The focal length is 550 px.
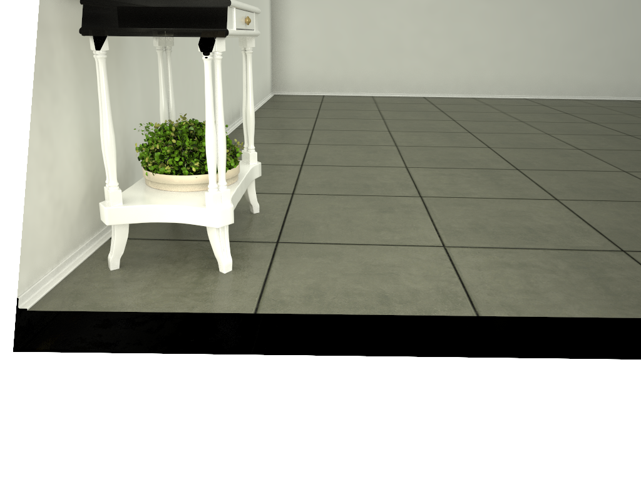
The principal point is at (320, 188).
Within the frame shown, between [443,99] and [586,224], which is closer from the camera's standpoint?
[586,224]

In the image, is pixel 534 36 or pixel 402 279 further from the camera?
pixel 534 36

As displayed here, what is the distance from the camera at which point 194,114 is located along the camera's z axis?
3184mm

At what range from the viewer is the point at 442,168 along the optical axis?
308 centimetres

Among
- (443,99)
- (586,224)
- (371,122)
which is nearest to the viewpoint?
(586,224)

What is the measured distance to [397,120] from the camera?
188 inches

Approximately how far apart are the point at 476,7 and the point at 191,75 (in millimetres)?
4390

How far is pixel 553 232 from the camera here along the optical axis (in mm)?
2089

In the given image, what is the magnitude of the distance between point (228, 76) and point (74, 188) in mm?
2483

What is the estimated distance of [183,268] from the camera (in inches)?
68.1

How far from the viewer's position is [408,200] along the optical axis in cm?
246

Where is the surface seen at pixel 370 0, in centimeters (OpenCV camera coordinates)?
(58, -218, 642)

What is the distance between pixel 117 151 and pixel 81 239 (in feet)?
1.38

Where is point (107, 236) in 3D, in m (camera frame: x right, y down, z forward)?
(-0.76, 0.17, 1.98)

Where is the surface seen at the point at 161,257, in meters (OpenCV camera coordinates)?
(-0.52, 0.23, 1.81)

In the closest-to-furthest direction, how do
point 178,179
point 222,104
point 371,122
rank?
point 222,104, point 178,179, point 371,122

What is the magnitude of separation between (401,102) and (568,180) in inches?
133

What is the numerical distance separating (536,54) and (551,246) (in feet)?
17.0

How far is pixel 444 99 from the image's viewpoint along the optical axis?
21.1ft

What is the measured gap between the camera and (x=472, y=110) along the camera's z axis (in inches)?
216

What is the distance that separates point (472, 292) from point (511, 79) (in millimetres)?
5570

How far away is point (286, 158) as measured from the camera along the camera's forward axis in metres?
3.26

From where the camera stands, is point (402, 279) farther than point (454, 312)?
Yes
